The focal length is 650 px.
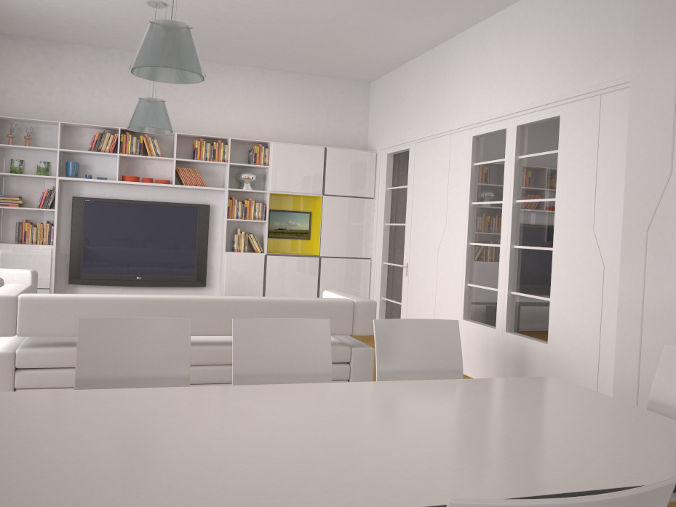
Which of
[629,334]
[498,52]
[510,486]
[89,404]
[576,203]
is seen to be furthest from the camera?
[498,52]

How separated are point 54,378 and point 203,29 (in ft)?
14.4

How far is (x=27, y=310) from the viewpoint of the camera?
13.4 ft

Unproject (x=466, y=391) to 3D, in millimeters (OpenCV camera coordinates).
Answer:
(528, 569, 2671)

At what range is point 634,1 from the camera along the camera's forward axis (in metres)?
4.42

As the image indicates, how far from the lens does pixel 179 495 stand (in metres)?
1.51

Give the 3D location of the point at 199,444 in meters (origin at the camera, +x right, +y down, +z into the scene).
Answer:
(-0.40, 0.55, 1.87)

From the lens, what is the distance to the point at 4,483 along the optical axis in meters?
1.53

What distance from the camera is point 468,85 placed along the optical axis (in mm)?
6532

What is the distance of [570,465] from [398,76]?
702 centimetres

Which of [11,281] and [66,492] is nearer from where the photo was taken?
[66,492]

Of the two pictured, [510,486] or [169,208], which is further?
[169,208]

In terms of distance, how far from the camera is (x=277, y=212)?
8.74 metres

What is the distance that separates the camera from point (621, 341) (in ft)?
13.9

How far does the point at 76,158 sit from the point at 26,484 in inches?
278

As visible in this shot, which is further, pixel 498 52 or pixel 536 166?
pixel 498 52

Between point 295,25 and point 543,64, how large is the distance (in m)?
2.69

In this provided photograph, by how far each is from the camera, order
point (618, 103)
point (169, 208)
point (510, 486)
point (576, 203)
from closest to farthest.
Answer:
point (510, 486)
point (618, 103)
point (576, 203)
point (169, 208)

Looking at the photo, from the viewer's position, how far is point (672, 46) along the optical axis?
3.89 meters

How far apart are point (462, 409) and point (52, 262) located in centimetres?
651

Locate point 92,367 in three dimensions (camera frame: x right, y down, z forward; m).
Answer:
(-1.04, 0.48, 2.75)

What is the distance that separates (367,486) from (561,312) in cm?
382

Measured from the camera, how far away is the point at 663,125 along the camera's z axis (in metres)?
3.94
